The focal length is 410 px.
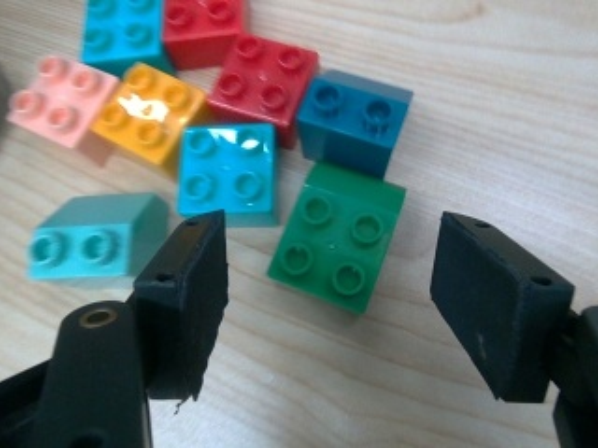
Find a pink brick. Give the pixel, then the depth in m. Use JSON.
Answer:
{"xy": [60, 103], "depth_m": 0.144}

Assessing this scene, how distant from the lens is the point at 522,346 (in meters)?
0.070

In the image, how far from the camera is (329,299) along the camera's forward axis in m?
0.121

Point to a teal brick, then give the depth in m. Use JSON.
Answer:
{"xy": [96, 236], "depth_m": 0.119}

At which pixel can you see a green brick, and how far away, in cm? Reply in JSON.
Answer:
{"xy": [339, 236], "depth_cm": 12.6}

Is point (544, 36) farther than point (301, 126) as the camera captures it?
Yes

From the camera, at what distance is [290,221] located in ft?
0.423

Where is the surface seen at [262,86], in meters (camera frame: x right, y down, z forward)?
(-0.013, -0.048, 0.143)

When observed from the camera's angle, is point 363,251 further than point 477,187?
No

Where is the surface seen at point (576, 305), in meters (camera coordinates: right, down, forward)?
(0.090, 0.026, 0.133)

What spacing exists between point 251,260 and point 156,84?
7.3 cm

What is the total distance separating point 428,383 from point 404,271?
0.036 metres

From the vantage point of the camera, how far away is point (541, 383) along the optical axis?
0.235 ft

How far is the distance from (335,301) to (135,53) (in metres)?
0.117

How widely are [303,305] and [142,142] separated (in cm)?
7.8

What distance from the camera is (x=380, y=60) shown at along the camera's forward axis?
0.163 m

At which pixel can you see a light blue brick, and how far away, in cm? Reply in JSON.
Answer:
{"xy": [228, 172], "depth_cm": 13.5}

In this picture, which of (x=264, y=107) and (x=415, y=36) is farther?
(x=415, y=36)

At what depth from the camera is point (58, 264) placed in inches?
4.73

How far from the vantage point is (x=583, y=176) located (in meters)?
0.144

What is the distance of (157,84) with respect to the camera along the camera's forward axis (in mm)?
146

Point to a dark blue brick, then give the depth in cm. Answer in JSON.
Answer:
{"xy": [357, 111], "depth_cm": 12.8}

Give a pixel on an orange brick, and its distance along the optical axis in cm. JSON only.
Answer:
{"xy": [148, 112], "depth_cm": 14.3}
